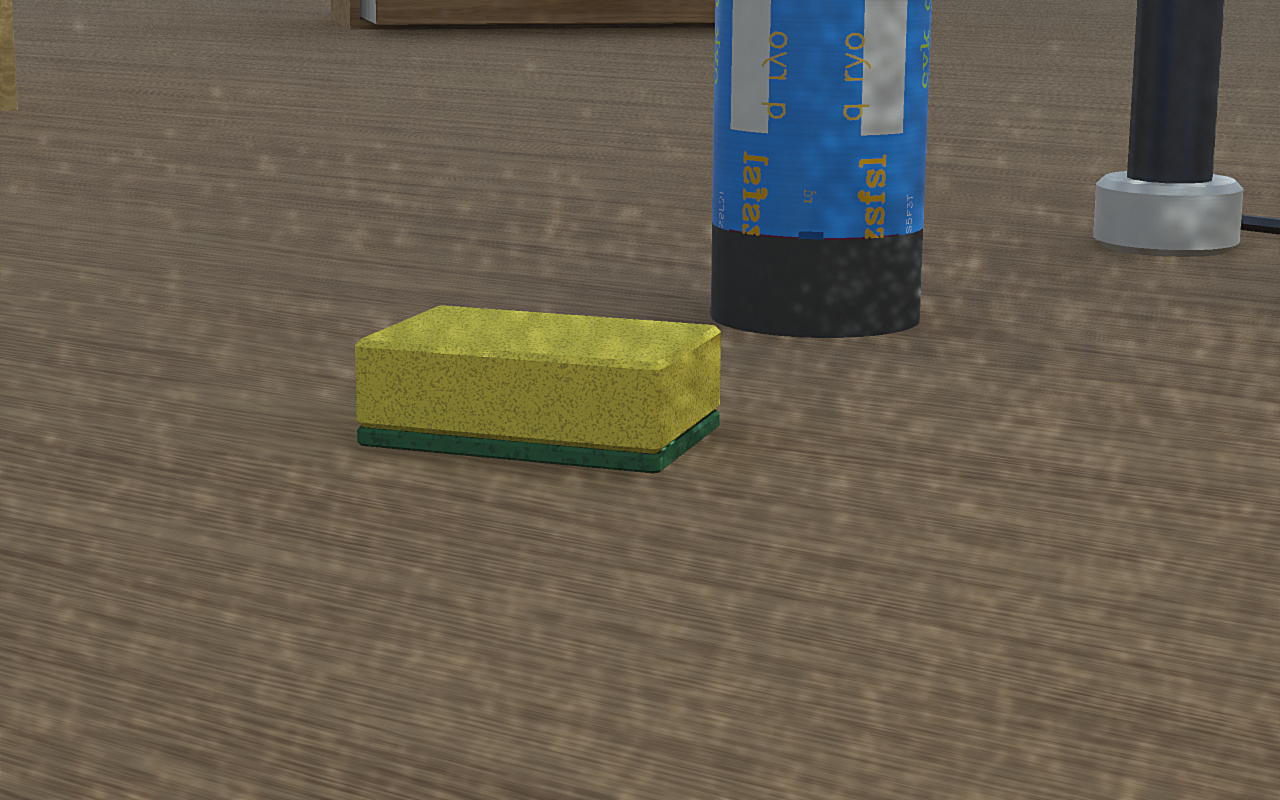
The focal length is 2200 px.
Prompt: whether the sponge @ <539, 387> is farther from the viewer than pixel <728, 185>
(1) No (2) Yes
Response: (1) No

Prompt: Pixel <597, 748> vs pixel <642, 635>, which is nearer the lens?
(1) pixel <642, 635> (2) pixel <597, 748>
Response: (2) pixel <597, 748>

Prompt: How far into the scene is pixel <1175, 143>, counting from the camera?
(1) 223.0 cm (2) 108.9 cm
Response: (2) 108.9 cm

